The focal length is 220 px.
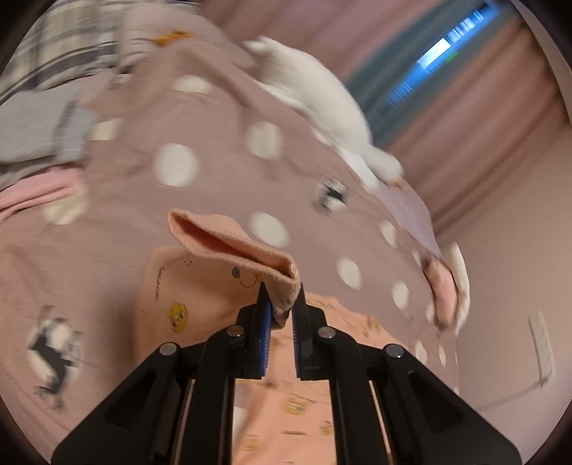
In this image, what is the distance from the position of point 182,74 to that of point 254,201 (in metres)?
0.31

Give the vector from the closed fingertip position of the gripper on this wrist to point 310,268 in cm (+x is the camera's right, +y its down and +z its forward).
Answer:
(4.4, 2.9, 27.2)

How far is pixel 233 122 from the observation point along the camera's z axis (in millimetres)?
369

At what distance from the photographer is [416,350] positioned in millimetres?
445

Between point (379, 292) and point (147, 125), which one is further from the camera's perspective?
point (379, 292)

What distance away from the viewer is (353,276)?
1.516 feet

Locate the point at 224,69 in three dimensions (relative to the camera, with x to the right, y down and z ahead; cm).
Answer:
(-12.4, -32.3, 33.3)

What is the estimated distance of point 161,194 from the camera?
0.945 feet

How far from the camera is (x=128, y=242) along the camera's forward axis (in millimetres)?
226

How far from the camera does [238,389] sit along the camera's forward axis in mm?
204

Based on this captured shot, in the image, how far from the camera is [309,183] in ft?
1.55

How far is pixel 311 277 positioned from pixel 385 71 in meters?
1.10

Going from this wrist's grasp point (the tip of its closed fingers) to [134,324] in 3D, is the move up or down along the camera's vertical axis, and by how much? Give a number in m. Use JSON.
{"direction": "down", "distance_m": 0.063}

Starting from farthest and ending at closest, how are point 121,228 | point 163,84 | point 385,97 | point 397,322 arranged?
point 385,97, point 397,322, point 163,84, point 121,228

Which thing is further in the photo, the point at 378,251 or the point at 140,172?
the point at 378,251

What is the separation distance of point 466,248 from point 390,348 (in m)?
1.67

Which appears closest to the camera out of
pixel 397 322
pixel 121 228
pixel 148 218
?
pixel 121 228

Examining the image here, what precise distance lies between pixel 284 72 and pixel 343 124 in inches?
8.34

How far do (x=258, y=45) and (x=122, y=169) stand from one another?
433mm

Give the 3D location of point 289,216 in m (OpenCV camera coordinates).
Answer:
(0.003, -0.035, 0.435)

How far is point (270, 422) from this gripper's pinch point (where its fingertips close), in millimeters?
203

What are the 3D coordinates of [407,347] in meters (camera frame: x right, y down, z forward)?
(0.297, 0.279, 0.431)

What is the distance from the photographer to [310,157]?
18.34 inches

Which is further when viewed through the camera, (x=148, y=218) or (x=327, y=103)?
(x=327, y=103)

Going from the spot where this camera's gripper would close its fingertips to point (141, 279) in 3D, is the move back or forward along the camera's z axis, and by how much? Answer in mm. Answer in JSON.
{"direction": "forward", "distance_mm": 84}

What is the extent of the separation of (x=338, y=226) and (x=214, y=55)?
18.36 inches

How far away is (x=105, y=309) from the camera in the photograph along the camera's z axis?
0.17 metres
